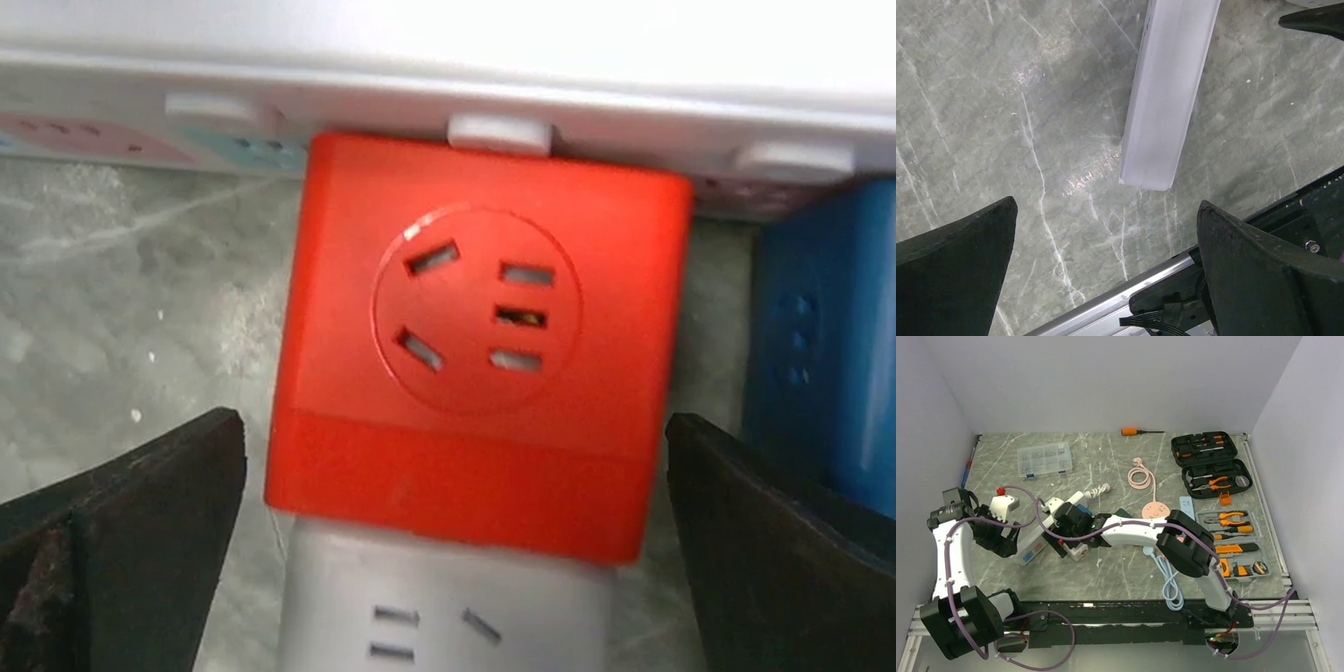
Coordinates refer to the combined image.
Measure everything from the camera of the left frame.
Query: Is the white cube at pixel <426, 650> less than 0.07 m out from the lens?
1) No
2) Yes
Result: 1
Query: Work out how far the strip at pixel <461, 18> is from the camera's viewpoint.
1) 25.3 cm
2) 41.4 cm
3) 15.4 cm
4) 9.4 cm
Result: 4
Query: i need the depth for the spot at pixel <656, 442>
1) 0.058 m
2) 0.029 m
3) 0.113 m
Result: 3
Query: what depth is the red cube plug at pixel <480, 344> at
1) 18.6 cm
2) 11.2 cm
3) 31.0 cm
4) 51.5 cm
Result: 2
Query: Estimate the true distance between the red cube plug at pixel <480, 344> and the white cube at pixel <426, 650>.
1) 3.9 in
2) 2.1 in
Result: 2
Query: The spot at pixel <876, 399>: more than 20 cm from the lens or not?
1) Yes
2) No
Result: 2
